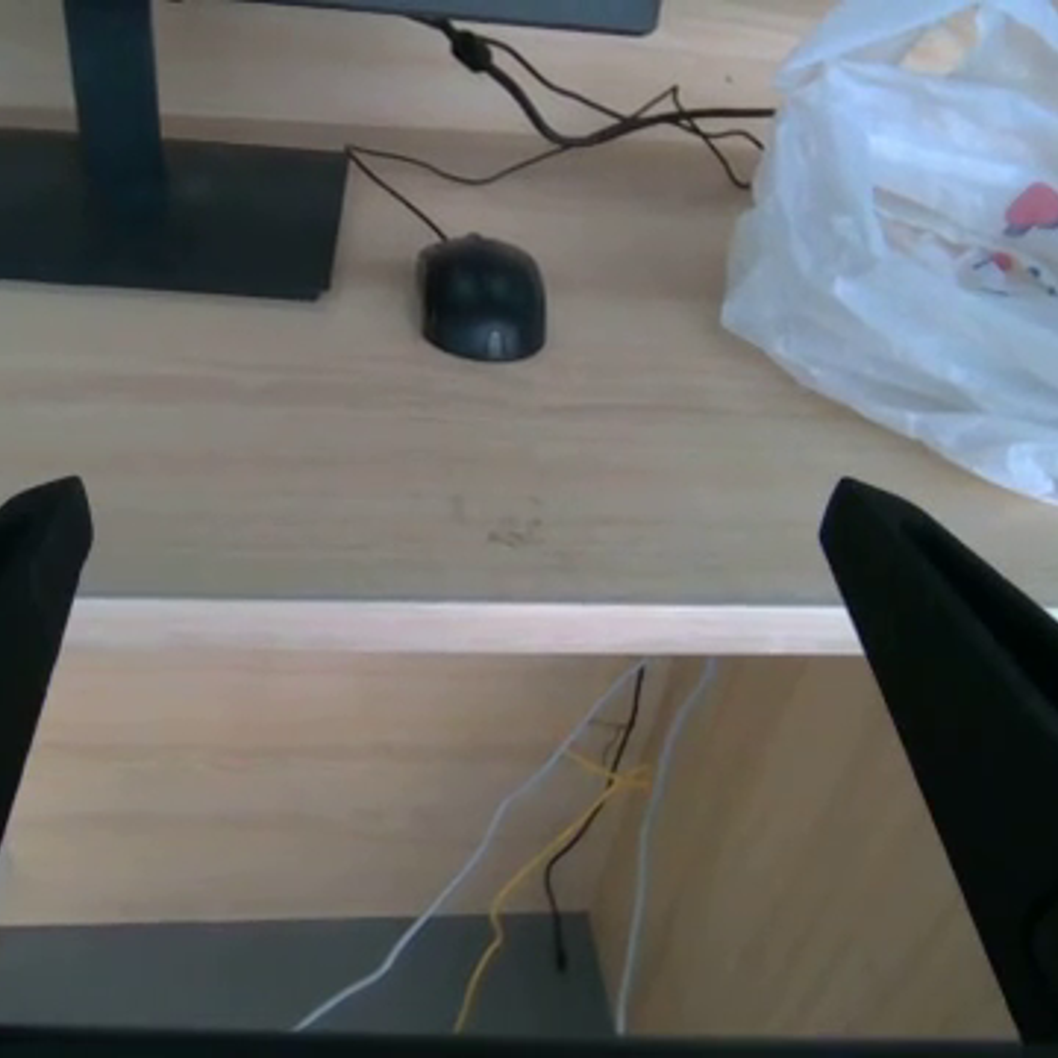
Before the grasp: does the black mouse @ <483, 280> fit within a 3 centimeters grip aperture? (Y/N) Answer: N
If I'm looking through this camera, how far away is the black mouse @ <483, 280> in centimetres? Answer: 39.1 centimeters
